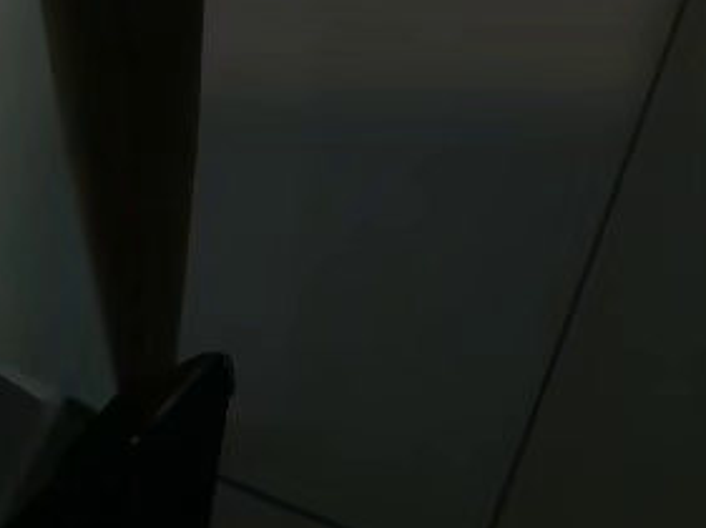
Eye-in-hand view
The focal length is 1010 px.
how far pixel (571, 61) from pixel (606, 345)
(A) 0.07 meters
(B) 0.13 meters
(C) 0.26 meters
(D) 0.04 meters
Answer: (C) 0.26 meters
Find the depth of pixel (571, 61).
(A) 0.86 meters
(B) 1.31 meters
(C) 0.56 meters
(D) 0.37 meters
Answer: (A) 0.86 meters
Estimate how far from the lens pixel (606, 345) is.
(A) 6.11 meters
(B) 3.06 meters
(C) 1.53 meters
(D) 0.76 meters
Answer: (D) 0.76 meters
